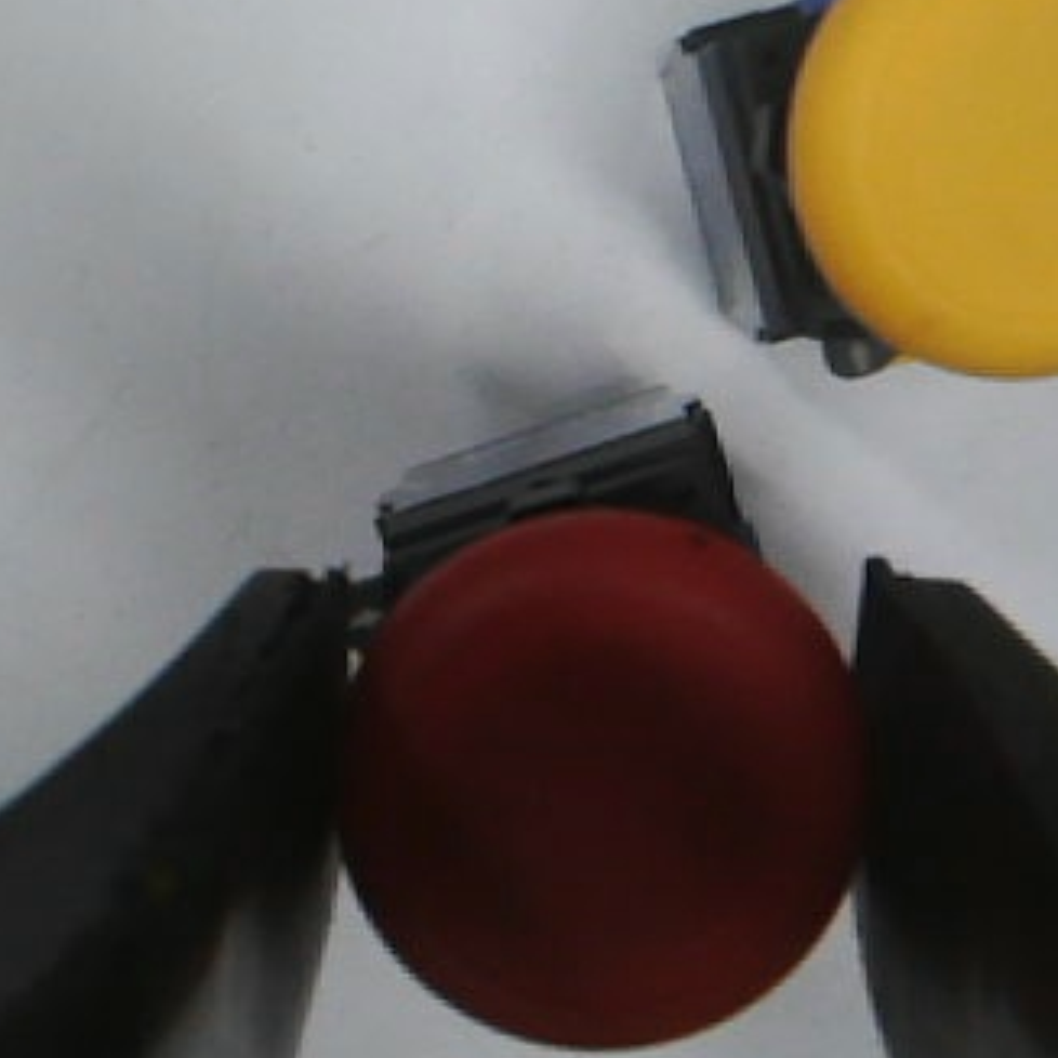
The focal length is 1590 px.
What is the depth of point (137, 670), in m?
0.197
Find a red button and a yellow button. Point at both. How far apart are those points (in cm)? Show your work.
Red button: pixel (598, 819), depth ≈ 11.1 cm
Yellow button: pixel (1027, 105), depth ≈ 12.5 cm
Gap across the image ≈ 6.2 cm
Depth gap = 12.5 − 11.1 = 1.4 cm
Total distance = √(gap across the image² + depth gap²) = √(6.2² + 1.4²) = 6.4 cm
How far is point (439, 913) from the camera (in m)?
0.112
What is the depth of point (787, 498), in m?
0.205
